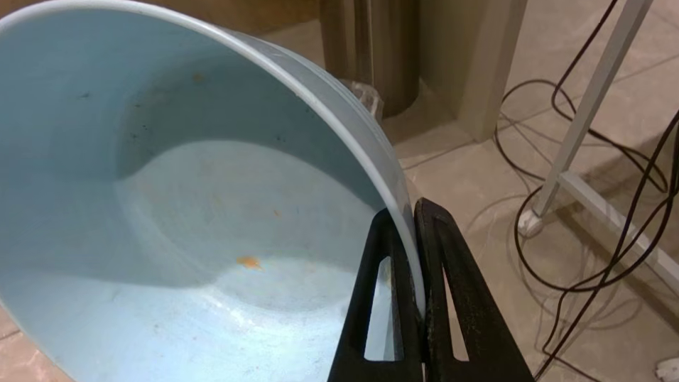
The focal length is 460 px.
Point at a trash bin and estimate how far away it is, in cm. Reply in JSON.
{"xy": [368, 4], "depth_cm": 83.3}
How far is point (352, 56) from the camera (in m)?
0.929
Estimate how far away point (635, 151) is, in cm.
98.6
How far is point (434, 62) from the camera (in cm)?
102.7
